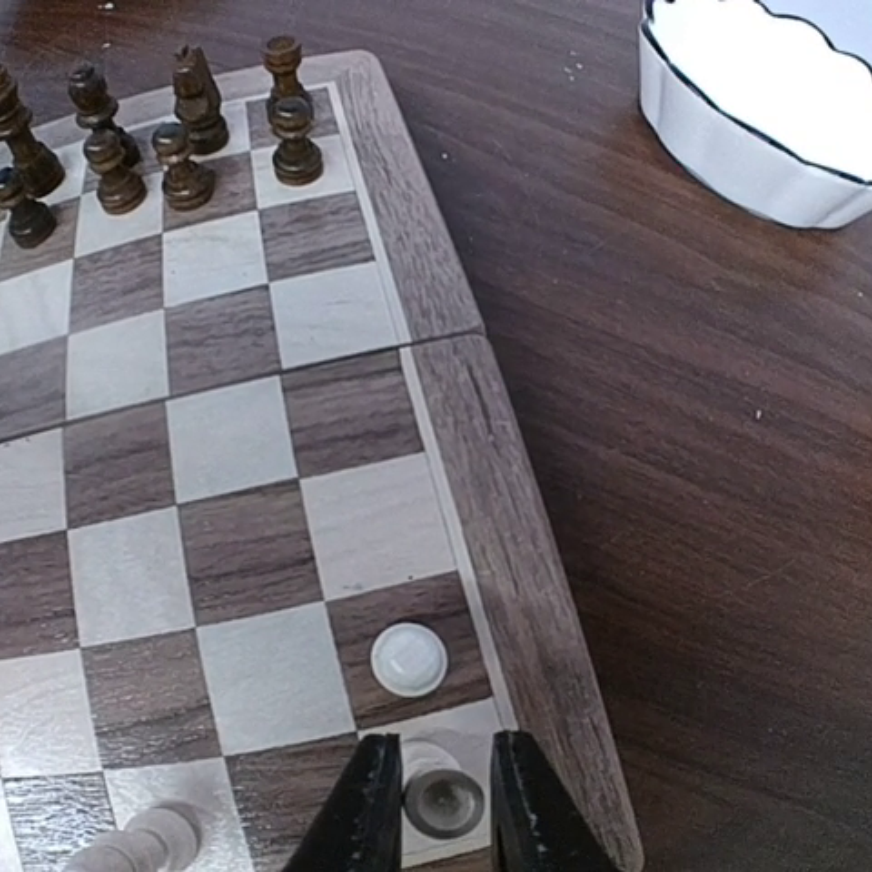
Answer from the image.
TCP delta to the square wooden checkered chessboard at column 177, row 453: Left: 6.6 centimetres / up: 2.5 centimetres / forward: 6.5 centimetres.
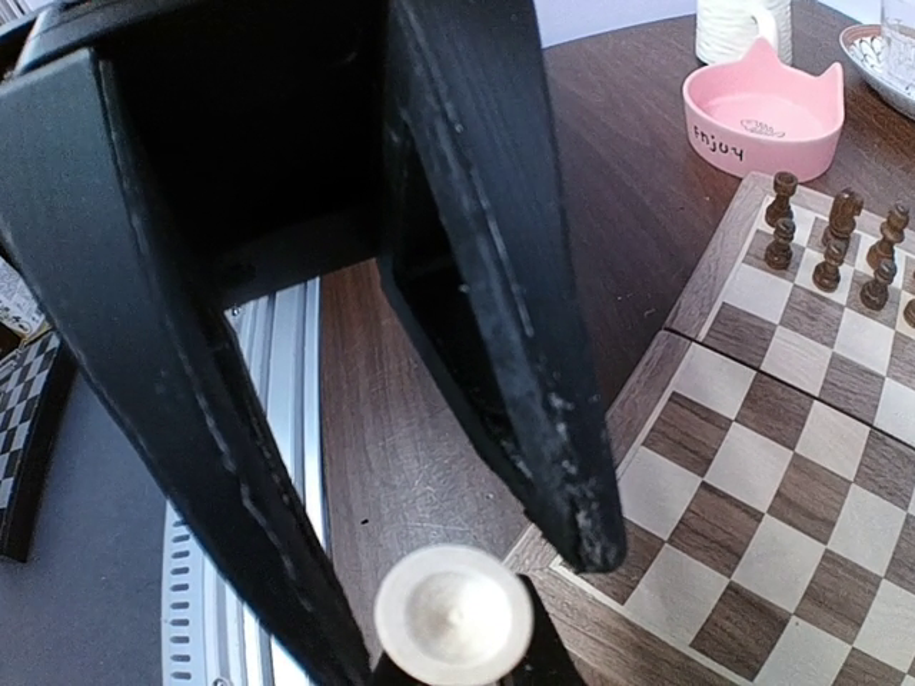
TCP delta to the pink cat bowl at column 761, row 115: Right: 23.5 centimetres / up: 12.7 centimetres / forward: 29.4 centimetres.
